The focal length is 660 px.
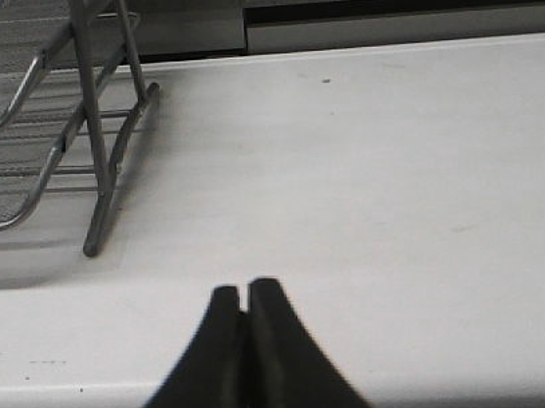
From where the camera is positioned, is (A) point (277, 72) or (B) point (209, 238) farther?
(A) point (277, 72)

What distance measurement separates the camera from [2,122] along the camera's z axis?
14.46 inches

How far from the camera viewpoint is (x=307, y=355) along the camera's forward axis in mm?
88

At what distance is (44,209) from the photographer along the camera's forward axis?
0.495 m

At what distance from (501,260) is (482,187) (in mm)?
82

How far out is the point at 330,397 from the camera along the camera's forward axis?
7.8 cm

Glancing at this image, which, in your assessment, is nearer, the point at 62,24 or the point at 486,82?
the point at 62,24

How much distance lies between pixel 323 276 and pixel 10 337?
0.614ft

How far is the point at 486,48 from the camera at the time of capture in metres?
0.695

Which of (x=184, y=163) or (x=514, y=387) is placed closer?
(x=514, y=387)

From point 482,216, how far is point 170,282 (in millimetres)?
211

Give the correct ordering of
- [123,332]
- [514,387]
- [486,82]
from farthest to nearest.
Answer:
[486,82]
[123,332]
[514,387]

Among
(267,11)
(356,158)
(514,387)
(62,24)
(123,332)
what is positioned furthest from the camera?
(267,11)

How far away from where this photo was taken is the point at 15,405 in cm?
34.8

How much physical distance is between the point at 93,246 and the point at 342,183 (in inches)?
7.34

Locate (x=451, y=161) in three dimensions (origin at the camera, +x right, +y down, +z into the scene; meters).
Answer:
(0.137, -0.033, 0.513)

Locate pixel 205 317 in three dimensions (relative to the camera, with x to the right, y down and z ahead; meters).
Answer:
(-0.010, 0.017, 0.098)

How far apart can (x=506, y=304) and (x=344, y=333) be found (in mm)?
92

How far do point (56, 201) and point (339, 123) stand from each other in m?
0.248

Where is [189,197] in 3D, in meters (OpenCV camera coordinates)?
(-0.063, -0.005, 0.496)

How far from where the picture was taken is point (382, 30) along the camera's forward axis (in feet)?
2.357

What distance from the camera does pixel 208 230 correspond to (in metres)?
0.458

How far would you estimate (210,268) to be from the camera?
42.3cm
